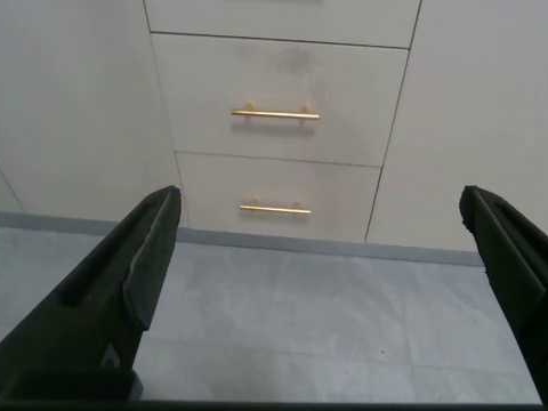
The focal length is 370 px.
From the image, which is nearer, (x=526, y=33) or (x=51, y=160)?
(x=526, y=33)

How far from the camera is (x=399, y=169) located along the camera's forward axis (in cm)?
71.2

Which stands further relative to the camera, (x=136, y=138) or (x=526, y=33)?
(x=136, y=138)

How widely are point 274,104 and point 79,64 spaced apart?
12.70 inches

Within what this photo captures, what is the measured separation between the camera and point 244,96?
0.629 m

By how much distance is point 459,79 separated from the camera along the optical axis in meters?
0.574

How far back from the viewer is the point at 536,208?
2.479 ft

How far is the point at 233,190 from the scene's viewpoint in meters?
0.789

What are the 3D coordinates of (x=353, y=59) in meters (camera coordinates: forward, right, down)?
(0.568, 0.123, -0.225)

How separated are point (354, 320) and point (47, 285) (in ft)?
2.238

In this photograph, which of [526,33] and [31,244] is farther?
[31,244]

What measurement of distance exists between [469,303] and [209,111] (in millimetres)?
675

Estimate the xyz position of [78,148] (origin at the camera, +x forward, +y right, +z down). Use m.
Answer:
(0.754, -0.384, -0.112)

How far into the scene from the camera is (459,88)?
58.5 centimetres

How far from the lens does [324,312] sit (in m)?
0.791

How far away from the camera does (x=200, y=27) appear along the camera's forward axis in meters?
0.558

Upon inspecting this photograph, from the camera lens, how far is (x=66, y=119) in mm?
704

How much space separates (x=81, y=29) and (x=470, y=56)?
593 millimetres

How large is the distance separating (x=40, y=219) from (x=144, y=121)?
1.566 feet

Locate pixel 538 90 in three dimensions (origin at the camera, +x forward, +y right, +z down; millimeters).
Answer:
(574, 428, -186)

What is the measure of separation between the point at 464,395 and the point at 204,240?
0.643 m
